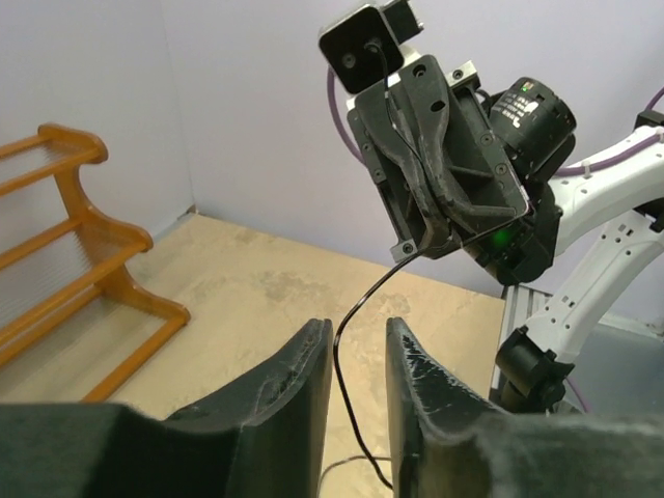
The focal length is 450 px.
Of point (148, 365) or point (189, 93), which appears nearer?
point (148, 365)

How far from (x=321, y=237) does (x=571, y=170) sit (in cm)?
64.7

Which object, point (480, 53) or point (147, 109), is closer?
point (480, 53)

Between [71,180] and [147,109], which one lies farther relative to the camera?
[147,109]

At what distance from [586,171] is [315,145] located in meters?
0.571

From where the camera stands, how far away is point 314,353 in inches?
4.39

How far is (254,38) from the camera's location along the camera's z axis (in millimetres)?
816

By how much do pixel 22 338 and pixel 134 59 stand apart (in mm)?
496

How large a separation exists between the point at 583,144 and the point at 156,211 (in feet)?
2.728

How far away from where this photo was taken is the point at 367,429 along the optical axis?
609 mm

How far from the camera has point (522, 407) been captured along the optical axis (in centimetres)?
55.0

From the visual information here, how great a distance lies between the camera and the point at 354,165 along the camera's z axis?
857mm

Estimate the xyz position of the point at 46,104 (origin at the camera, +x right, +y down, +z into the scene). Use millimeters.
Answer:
(-421, -214, 708)

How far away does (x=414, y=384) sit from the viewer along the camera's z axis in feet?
0.283

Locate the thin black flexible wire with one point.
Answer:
[336, 363]

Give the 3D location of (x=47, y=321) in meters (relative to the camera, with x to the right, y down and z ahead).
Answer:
(-0.440, 0.113, 0.741)

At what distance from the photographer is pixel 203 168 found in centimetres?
102.6

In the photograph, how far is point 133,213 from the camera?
0.920 m
